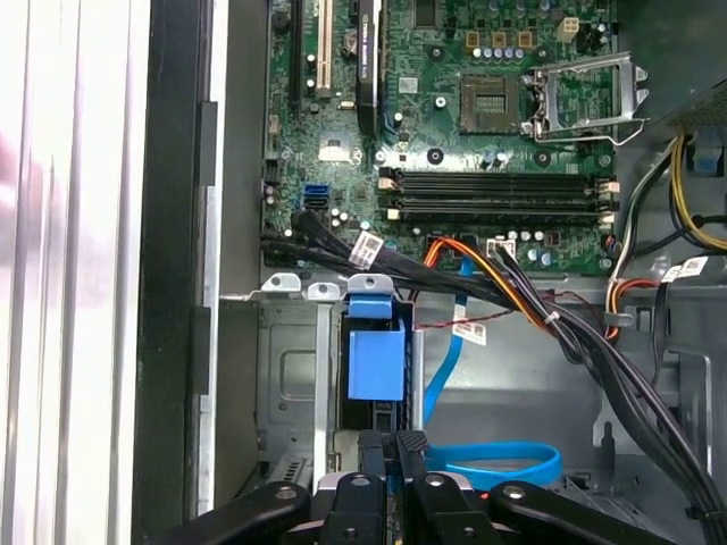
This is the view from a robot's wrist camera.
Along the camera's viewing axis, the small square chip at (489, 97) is 31.6 cm out.
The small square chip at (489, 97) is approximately 4.1 cm in width.
